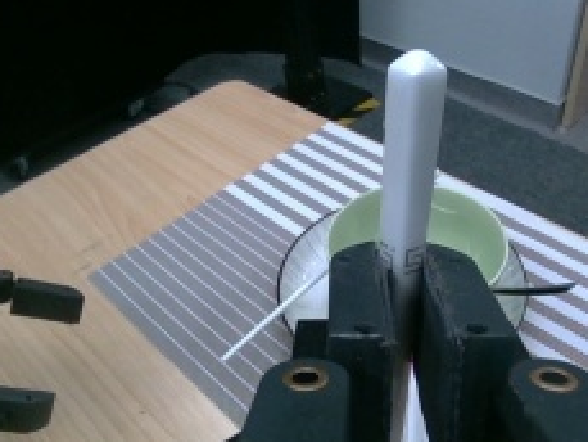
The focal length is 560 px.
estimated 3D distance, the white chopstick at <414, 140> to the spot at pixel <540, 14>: 5.2 feet
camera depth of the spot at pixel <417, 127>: 0.3 feet
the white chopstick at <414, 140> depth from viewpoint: 0.3 feet
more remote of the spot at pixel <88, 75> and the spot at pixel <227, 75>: The spot at pixel <227, 75>
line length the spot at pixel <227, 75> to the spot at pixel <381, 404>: 6.7 feet
